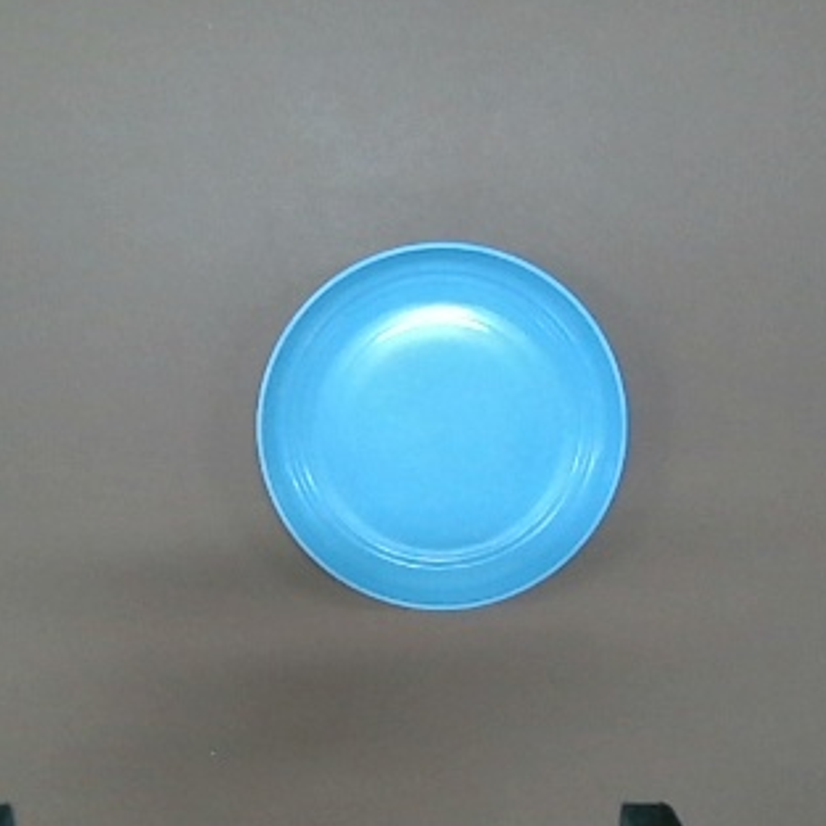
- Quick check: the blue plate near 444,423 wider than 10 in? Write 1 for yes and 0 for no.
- 0
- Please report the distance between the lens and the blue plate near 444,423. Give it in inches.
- Approx. 22.3 in
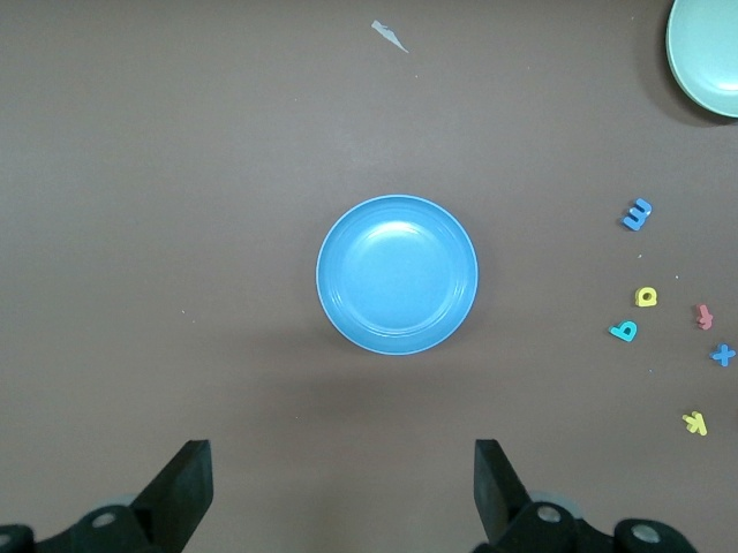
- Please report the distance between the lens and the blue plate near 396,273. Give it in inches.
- Approx. 22.3 in
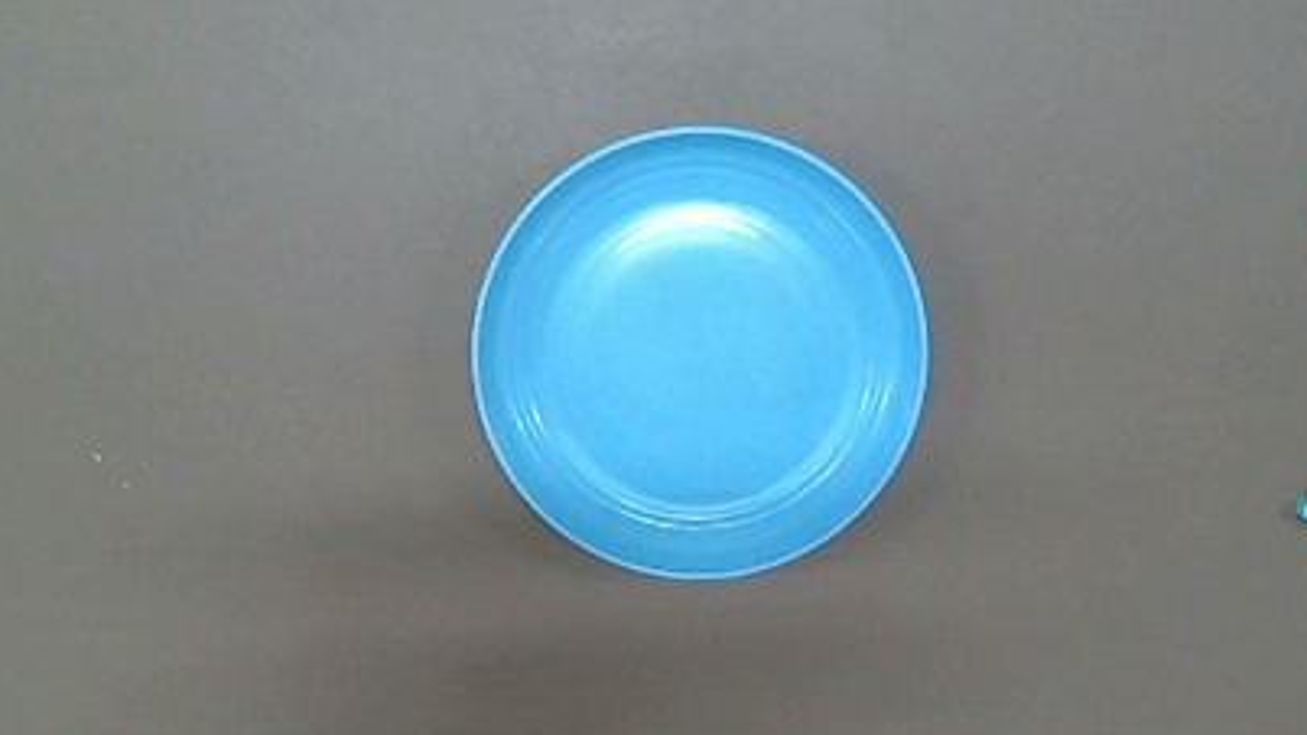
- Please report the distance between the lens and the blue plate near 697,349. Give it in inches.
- Approx. 22.3 in
